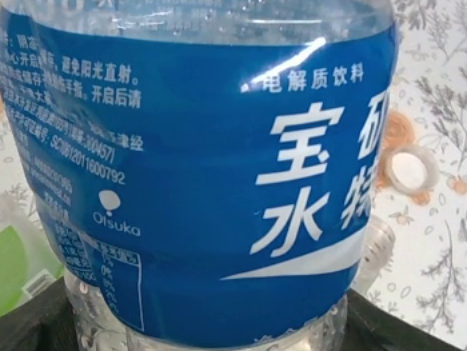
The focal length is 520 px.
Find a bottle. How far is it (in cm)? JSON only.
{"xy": [198, 42], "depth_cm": 6.0}
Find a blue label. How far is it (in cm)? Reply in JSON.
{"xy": [200, 175], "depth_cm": 6.5}
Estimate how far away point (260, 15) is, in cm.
6.4
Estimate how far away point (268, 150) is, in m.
0.064
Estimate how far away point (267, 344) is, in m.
0.090
